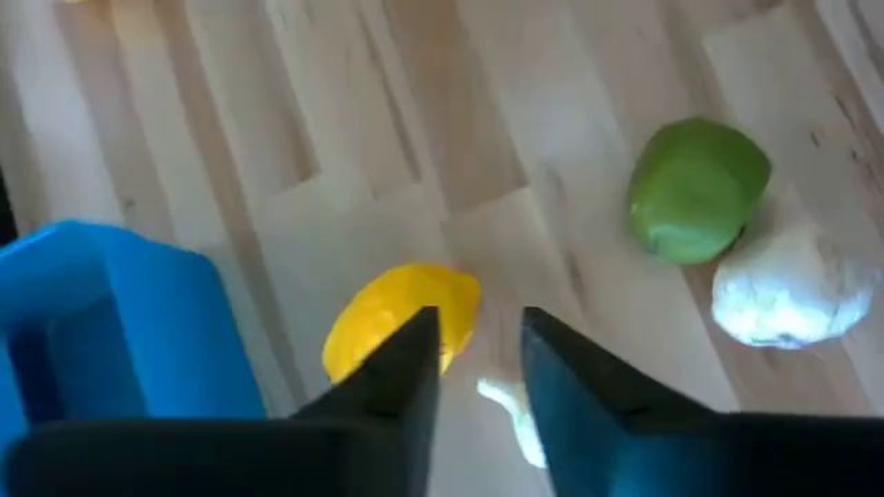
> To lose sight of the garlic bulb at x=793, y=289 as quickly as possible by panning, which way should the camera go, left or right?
left
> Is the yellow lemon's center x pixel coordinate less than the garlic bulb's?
yes
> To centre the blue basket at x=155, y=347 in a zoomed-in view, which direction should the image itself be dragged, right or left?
right
